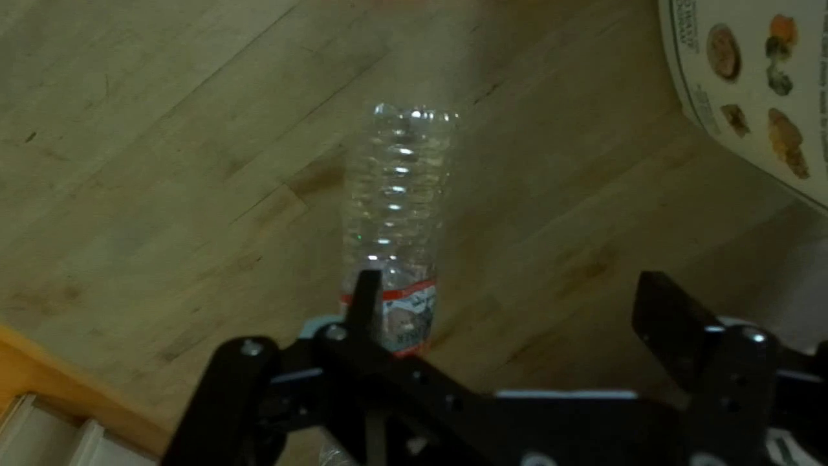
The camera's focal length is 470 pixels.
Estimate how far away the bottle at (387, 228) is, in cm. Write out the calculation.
True size ~ 6.6 cm
Opposite edges: (343, 223), (438, 234)
Size in pixels = sqrt((438 - 343)**2 + (234 - 223)**2) = 96 px
Distance = focal length * true size / size in pixels = 470 * 6.6 / 96 = 32.3 cm
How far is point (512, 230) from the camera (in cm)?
33.9
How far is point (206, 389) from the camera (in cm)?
9.4
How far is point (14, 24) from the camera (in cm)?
22.8
